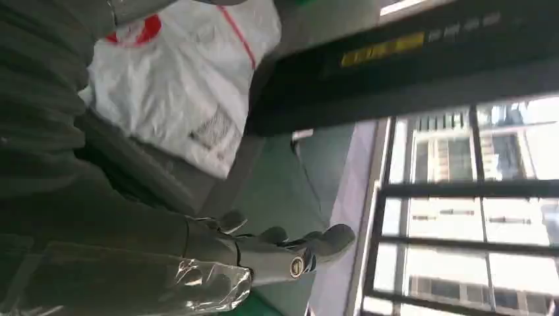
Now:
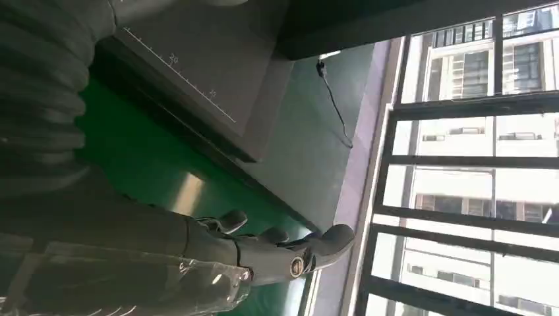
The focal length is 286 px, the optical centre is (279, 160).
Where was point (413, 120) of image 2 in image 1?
[402, 198]
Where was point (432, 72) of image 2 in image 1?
[419, 154]
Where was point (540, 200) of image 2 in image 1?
[539, 290]
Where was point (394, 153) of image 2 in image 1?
[384, 231]
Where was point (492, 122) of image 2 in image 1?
[480, 204]
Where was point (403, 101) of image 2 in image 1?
[391, 181]
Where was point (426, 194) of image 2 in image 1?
[421, 277]
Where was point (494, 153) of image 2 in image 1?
[485, 237]
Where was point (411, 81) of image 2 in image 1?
[398, 162]
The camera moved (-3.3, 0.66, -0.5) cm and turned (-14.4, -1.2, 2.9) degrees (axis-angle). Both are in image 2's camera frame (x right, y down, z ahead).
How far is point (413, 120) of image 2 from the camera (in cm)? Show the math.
Same point in image 1: (402, 198)
Lens distortion: small
Without the rotation = (402, 198) rotated by (14.4, 1.2, -2.9) degrees = (409, 119)
Parallax in x = 409 - 413 = -4 px, too small to triangulate
Depth by eye ≈ 224.6 cm
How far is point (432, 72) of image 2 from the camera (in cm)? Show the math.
Same point in image 1: (419, 154)
Lens distortion: small
Without the rotation = (419, 154) rotated by (14.4, 1.2, -2.9) degrees = (430, 72)
Parallax in x = 430 - 432 = -2 px, too small to triangulate
Depth by eye ≈ 262.0 cm
